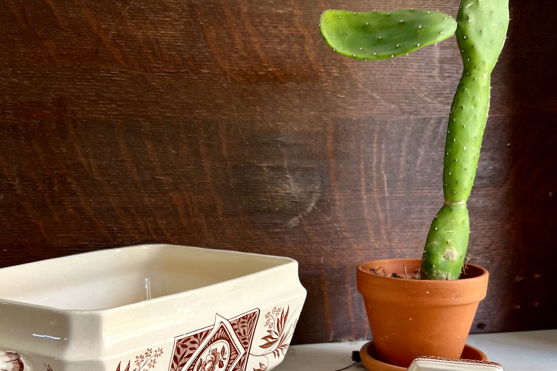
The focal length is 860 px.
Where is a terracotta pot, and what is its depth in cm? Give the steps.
Pixel: (419, 310)
Edge pixels: (364, 306), (474, 315)
Size in pixels = √((474 - 364)² + (315 - 306)²) = 110 px
Actual size ≈ 8.8 cm
Depth = focal length · actual size / size in pixels = 860 · 8.8 / 110 = 68.8 cm
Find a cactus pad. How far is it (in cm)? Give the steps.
Pixel: (383, 31)
Edge pixels: (321, 34), (455, 28)
Size in pixels = √((455 - 321)² + (34 - 28)²) = 134 px
Actual size ≈ 10.2 cm
Depth = focal length · actual size / size in pixels = 860 · 10.2 / 134 = 65.5 cm
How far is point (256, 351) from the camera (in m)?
0.64
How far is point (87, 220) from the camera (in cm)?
77.5
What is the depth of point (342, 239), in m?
0.82
